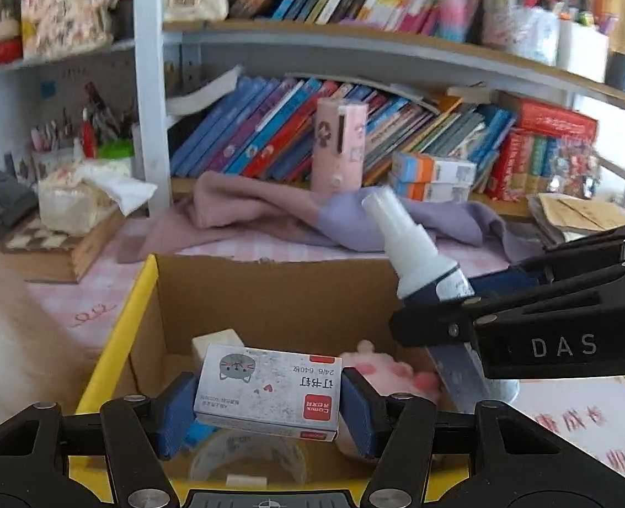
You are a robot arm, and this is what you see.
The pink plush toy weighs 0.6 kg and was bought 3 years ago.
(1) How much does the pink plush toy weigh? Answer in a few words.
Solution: 0.6 kg
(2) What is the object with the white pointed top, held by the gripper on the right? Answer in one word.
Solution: Bottle
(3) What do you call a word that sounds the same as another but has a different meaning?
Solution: A word that sounds the same as another but has a different meaning is called a homophone.
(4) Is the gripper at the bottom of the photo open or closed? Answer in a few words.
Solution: Closed on a small box
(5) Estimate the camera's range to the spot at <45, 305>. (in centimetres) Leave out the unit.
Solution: 43.9
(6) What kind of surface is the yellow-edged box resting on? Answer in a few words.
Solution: A desk with a pink checked cover
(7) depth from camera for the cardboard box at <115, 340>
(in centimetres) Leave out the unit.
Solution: 24.0
